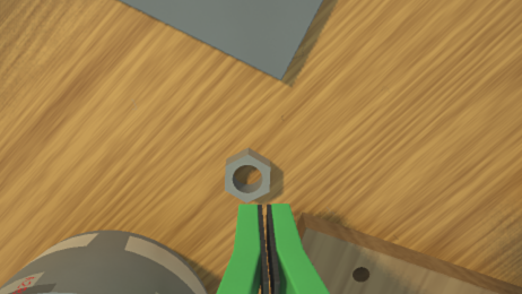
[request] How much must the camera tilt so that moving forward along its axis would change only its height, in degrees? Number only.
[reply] 18
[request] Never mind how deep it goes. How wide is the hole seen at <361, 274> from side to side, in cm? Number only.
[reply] 0.7
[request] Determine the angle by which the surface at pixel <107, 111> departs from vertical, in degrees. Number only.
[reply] 90
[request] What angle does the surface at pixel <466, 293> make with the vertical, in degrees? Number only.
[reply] 90
